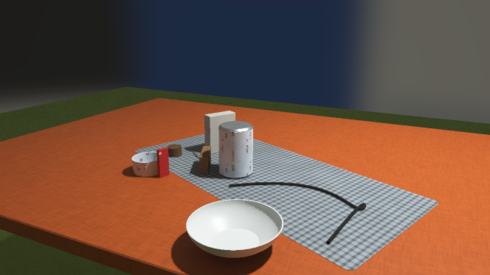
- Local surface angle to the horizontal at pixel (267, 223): 40°
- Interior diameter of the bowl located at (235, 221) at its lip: 14 centimeters
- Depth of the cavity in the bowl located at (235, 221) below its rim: 3 centimeters
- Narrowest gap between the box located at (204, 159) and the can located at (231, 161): 2 centimeters
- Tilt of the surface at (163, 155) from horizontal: 90°
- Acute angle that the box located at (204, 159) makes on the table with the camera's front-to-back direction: 0°
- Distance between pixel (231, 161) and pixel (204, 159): 7 centimeters
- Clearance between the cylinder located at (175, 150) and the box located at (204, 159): 7 centimeters
